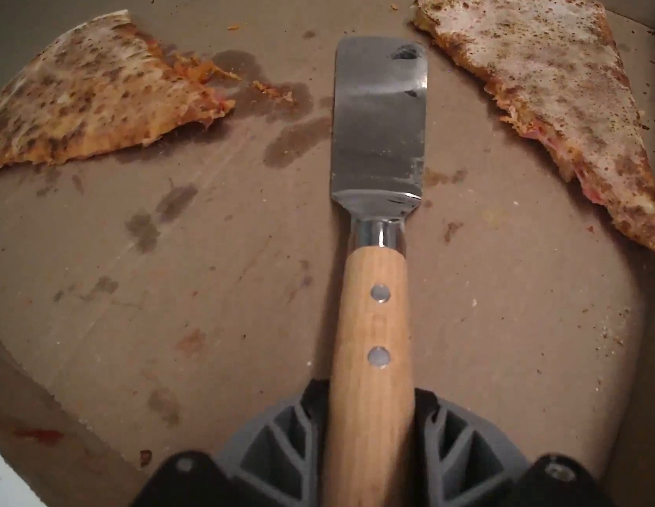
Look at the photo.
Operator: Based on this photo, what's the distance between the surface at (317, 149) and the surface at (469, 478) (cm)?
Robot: Around 15.2 centimeters.
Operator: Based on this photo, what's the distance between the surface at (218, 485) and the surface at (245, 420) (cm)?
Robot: Around 5.7 centimeters.
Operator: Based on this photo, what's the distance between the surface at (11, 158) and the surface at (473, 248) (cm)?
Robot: Around 25.0 centimeters.
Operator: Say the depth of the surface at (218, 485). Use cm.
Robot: Around 7.1 centimeters.
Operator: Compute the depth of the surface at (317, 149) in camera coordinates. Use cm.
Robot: Around 18.6 centimeters.
